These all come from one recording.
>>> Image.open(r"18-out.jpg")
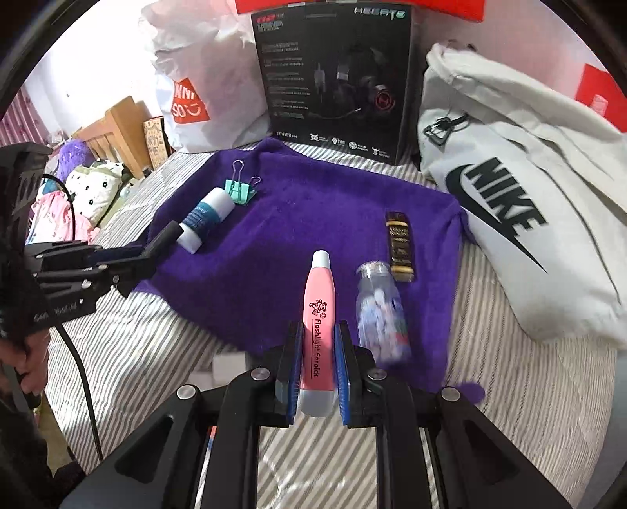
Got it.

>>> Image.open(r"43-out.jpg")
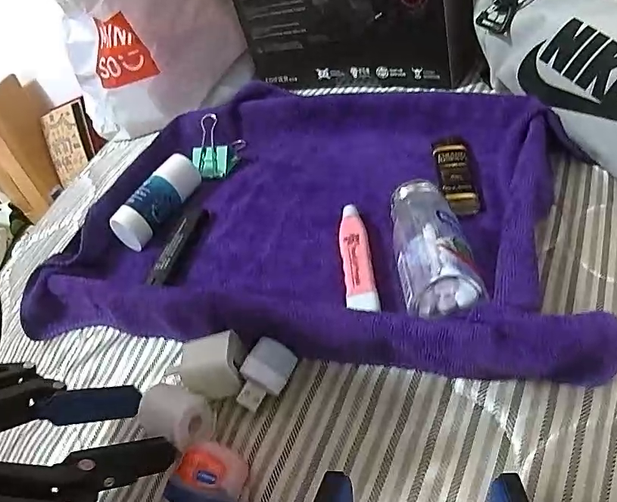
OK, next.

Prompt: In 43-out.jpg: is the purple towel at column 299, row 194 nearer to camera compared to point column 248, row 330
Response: no

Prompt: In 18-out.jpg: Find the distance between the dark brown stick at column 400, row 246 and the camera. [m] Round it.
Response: 0.22 meters

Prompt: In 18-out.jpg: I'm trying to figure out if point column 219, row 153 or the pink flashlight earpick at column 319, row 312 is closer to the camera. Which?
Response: the pink flashlight earpick at column 319, row 312

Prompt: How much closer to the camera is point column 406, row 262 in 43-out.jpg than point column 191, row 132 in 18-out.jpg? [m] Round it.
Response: 0.09 meters

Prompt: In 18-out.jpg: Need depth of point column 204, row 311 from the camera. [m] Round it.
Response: 0.21 meters

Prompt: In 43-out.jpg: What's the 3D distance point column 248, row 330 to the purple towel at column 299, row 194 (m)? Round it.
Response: 0.13 meters

